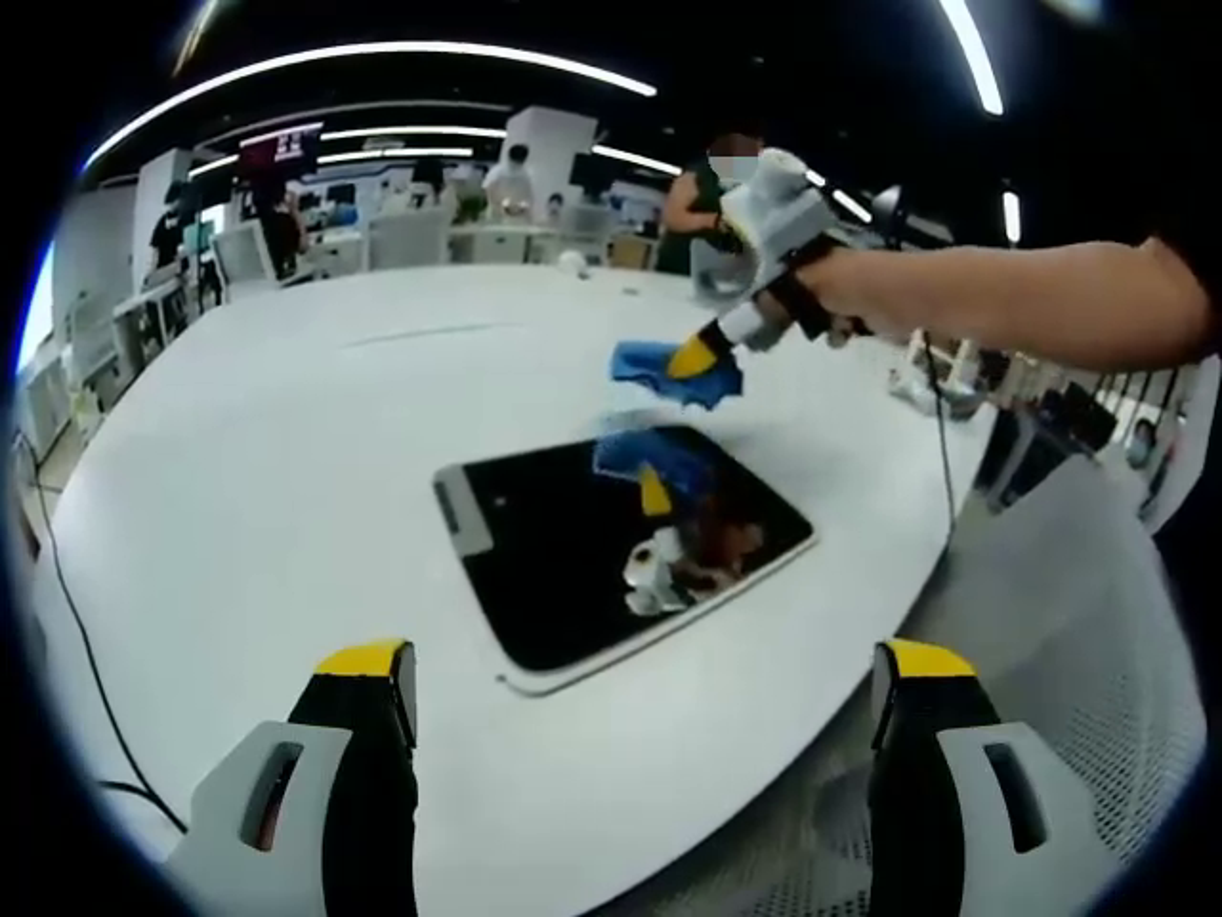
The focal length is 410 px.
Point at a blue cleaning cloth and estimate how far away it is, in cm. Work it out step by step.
Location: (638, 362)
Edges: (611, 356), (741, 391)
Size in the image = √((741 − 611)² + (391 − 356)²) = 135 px
True size ≈ 10.9 cm
Depth = focal length × true size / size in the image = 410 × 10.9 / 135 = 33.1 cm
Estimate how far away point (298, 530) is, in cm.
18.5
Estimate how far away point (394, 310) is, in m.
0.556
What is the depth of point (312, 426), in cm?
26.7
